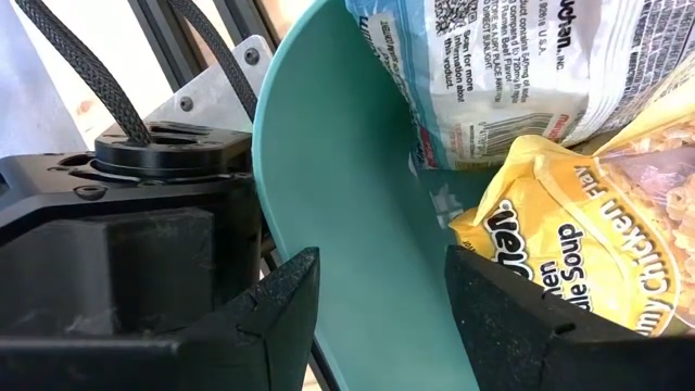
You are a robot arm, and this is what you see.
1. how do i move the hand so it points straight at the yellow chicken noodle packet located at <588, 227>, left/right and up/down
Jog 3.0 inches to the right and 0.1 inches up.
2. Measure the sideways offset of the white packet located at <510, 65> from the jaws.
Looks like 1.3 inches to the right.
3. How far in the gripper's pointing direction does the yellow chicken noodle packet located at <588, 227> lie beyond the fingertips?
0.8 inches forward.
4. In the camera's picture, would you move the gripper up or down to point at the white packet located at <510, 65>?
It has to go up to point at the white packet located at <510, 65>.
